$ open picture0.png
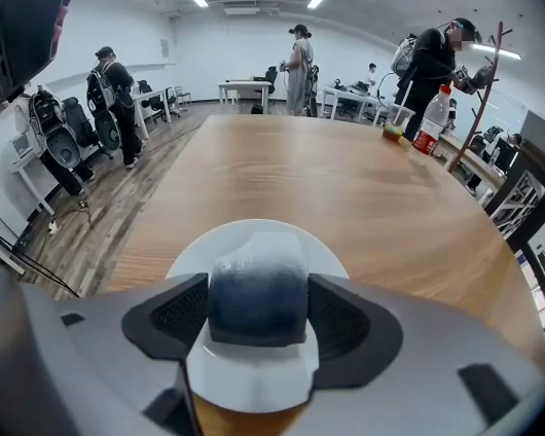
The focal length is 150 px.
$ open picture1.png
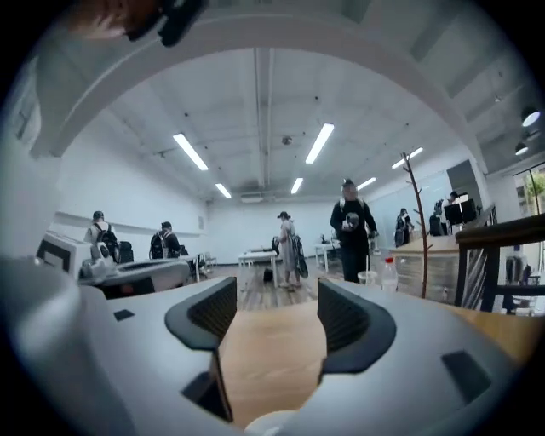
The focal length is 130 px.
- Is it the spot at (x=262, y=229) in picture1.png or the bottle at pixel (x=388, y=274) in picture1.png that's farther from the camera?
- Looks like the spot at (x=262, y=229) in picture1.png.
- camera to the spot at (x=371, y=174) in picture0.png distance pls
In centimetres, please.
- Looks like 28.4 cm.
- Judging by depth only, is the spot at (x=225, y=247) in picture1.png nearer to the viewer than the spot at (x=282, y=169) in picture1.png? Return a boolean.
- False
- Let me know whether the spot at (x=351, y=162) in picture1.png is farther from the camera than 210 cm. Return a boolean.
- True
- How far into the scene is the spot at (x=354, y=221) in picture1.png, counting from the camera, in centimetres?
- The depth is 142.0 cm.
